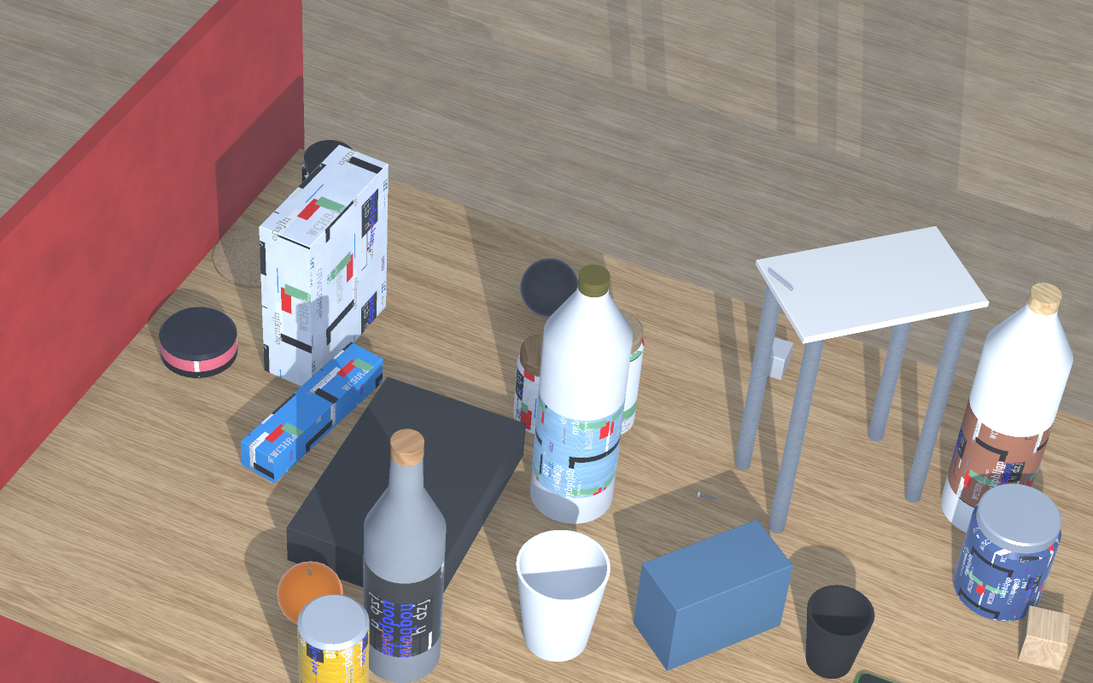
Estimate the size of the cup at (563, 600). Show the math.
Actual span ≈ 12.8 cm
Opposite edges: (563, 530), (563, 660)
Span in the image = 660 - 530 = 130 px
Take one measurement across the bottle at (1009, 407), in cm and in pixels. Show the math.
Actual span ≈ 8.7 cm
Opposite edges: (969, 395), (1053, 422)
Span in the image = √((1053 - 969)² + (422 - 395)²) = 88 px
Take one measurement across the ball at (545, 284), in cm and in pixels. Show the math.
Actual span ≈ 6.4 cm
Opposite edges: (526, 304), (566, 264)
Span in the image = √((566 - 526)² + (304 - 264)²) = 57 px
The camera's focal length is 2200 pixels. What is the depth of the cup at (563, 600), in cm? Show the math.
Depth = focal length × actual span / span in the image = 2200 × 12.8 / 130 = 216.6 cm
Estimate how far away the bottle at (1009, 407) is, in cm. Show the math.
Depth = focal length × actual span / span in the image = 2200 × 8.7 / 88 = 217.5 cm
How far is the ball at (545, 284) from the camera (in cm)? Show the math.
Depth = focal length × actual span / span in the image = 2200 × 6.4 / 57 = 247.0 cm
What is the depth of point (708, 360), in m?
2.477
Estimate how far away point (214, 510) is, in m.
2.271
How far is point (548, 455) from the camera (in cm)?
223.3
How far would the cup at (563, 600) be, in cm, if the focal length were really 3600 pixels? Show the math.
Depth = focal length × actual span / span in the image = 3600 × 12.8 / 130 = 354.5 cm
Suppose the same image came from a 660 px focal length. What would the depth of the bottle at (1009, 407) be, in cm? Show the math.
Depth = focal length × actual span / span in the image = 660 × 8.7 / 88 = 65.2 cm
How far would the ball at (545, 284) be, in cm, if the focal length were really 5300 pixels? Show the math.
Depth = focal length × actual span / span in the image = 5300 × 6.4 / 57 = 595.1 cm
